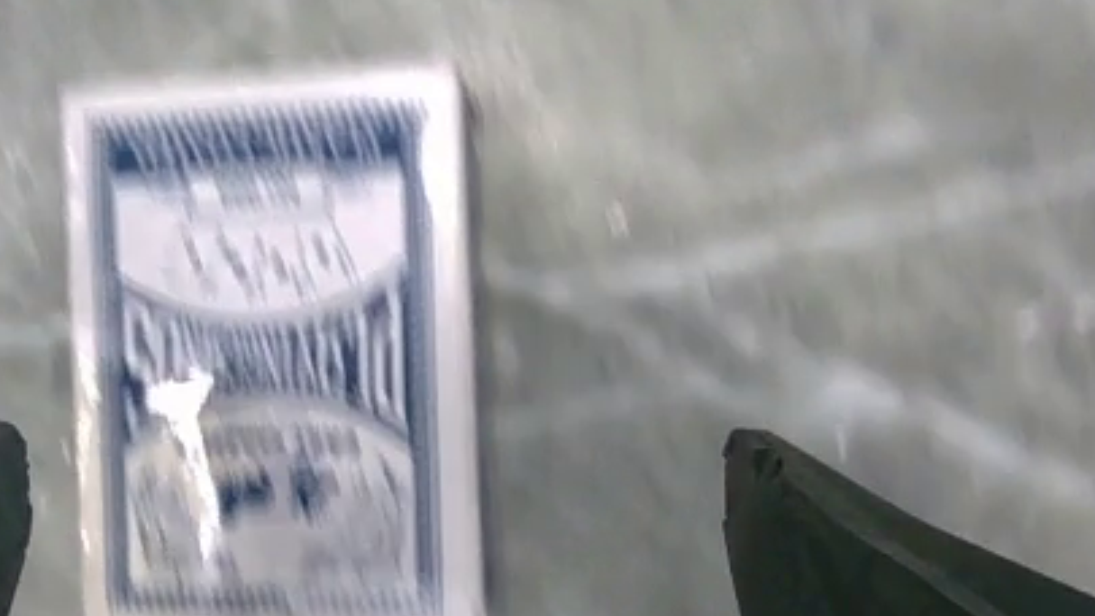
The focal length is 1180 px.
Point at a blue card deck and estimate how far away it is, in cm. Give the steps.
Pixel: (271, 260)
Endpoints: (76, 375), (471, 360)
Size in pixels = sqrt((471 - 76)**2 + (375 - 360)**2) = 395 px
Real size ~ 6.4 cm
Distance = focal length * real size / size in pixels = 1180 * 6.4 / 395 = 19.1 cm
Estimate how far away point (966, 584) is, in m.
0.092
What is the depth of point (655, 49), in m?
0.195
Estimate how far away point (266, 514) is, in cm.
18.7
